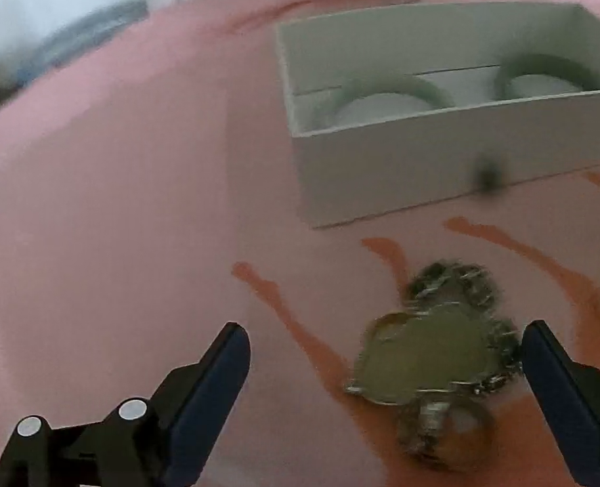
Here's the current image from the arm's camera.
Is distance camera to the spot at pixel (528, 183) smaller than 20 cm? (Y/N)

Y

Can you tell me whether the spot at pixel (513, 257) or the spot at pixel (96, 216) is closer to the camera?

the spot at pixel (513, 257)

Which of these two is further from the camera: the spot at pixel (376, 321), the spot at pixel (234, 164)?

the spot at pixel (234, 164)

